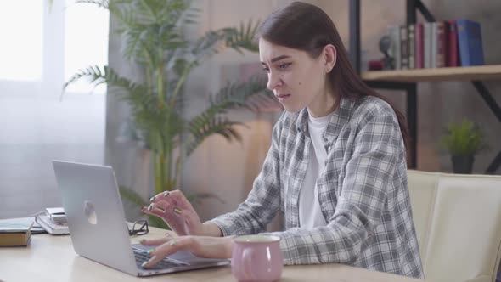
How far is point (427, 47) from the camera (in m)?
2.865
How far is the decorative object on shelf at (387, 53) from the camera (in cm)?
299.0
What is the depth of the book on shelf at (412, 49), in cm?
291.8
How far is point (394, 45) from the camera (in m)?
2.971
